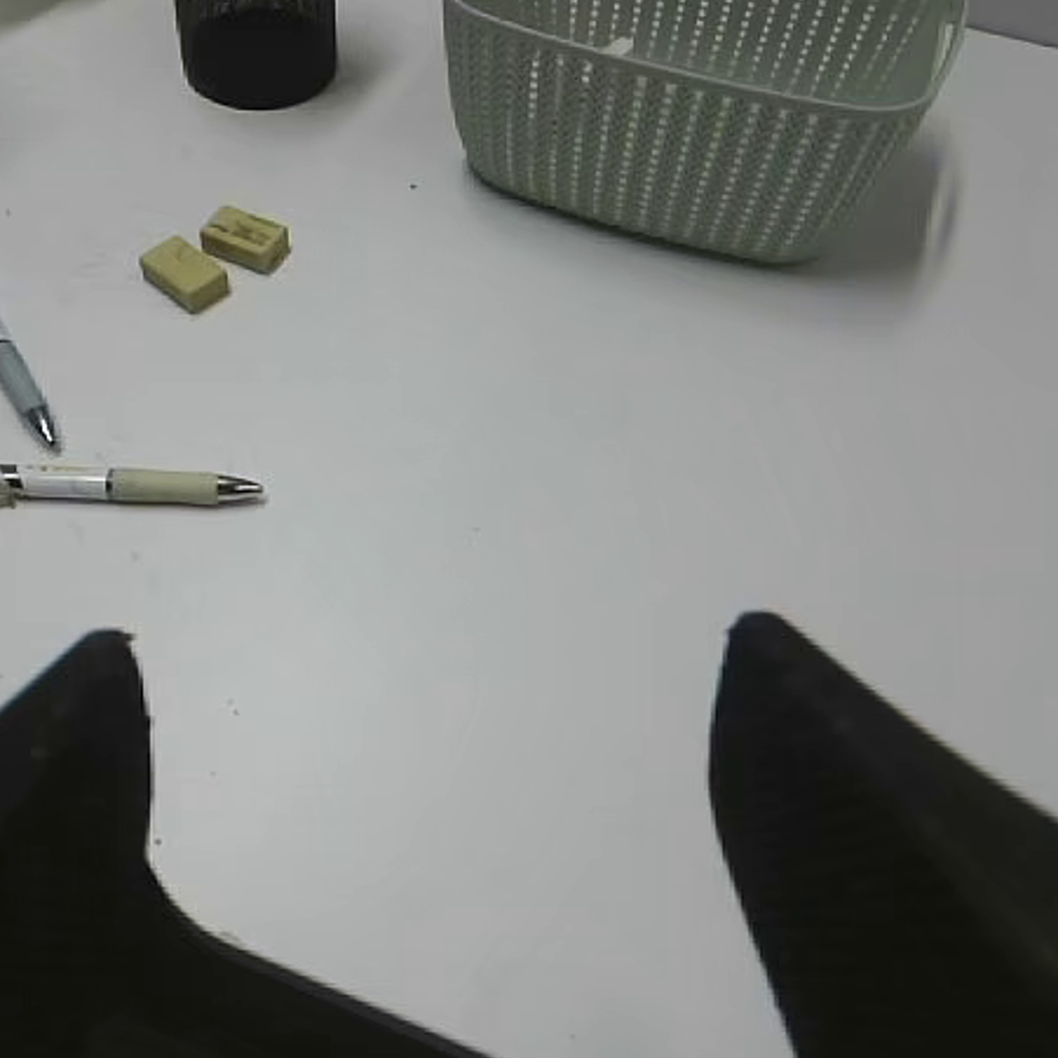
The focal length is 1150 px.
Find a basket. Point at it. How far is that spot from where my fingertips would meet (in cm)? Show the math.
Where the fingertips would meet: at (437, 706), depth ≈ 12.1 cm
Basket: at (695, 97), depth ≈ 44.8 cm
Forward = object depth − fingertip depth = 44.8 − 12.1 = 32.7 cm
Right of the fingertips ≈ 9.7 cm
Down from the fingertips ≈ -16.8 cm
Distance = √(forward² + right² + down²) = √(32.7² + 9.7² + (-16.8)²) = 38.0 cm
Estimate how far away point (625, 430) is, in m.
0.448
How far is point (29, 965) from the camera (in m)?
0.089
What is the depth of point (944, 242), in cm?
52.5
